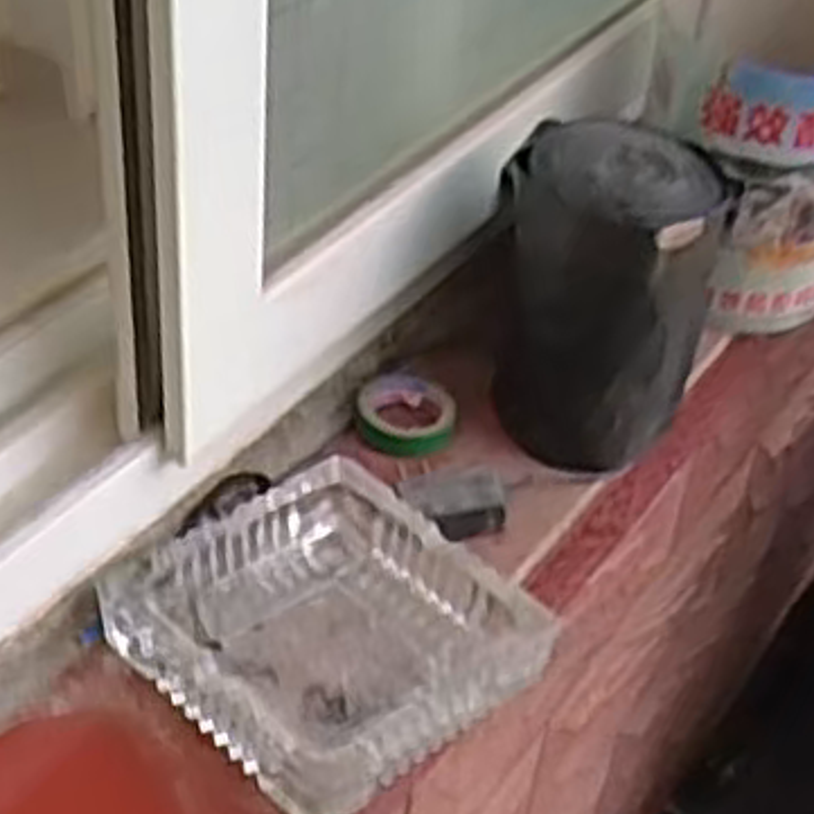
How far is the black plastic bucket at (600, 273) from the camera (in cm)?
72.2
